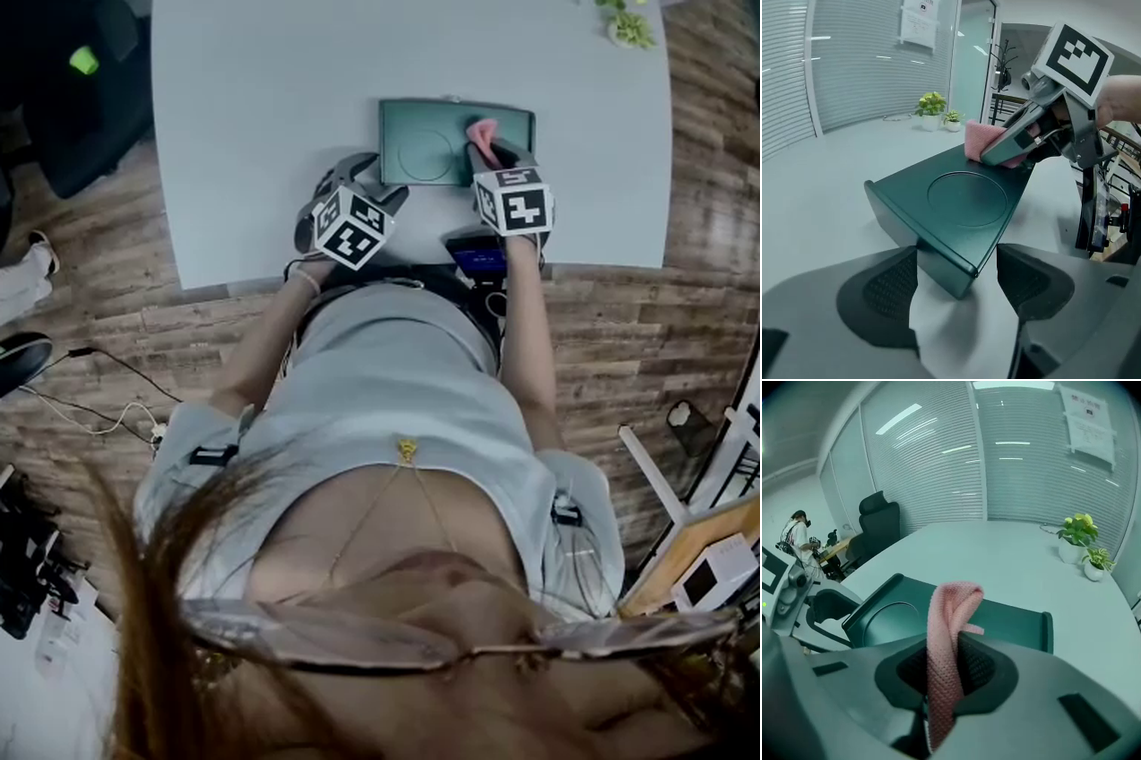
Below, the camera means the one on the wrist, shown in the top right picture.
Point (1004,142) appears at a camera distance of 0.14 metres.
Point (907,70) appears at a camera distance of 0.67 metres.
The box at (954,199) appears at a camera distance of 0.13 metres.
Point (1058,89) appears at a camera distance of 0.08 metres.
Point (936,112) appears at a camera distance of 0.46 metres.
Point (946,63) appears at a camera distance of 0.85 metres.
